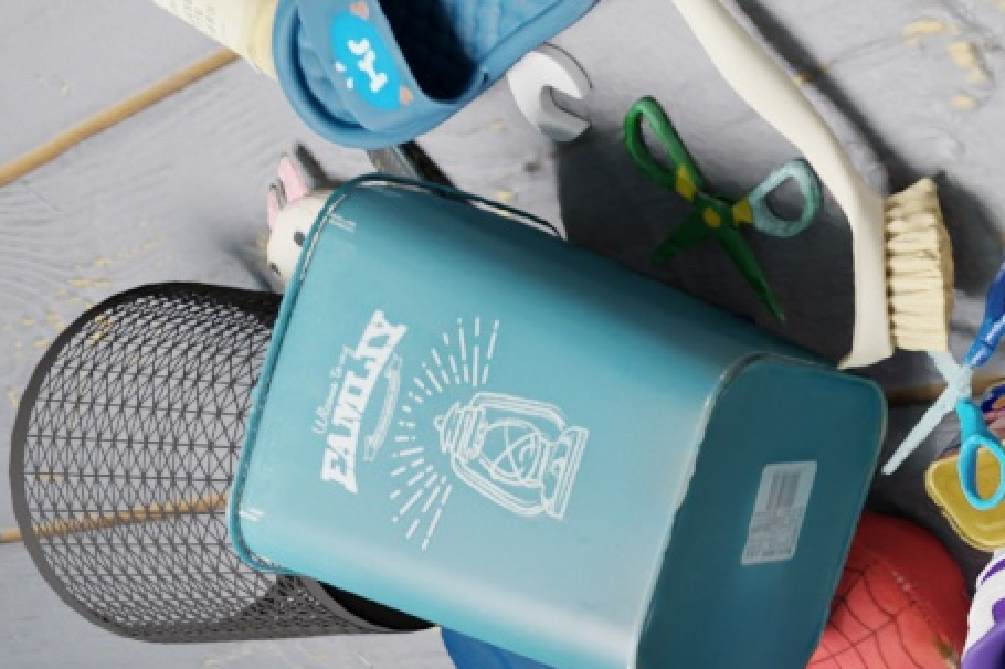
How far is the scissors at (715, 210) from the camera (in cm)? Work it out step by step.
Edges: (621, 128), (821, 213)
Real span parallel to the image plane: about 10.1 cm
Span in the image = sqrt((821 - 621)^2 + (213 - 128)^2) = 217 px
Focal length: about 2030 px
Depth = focal length * real span / span in the image = 2030 * 10.1 / 217 = 94.5 cm
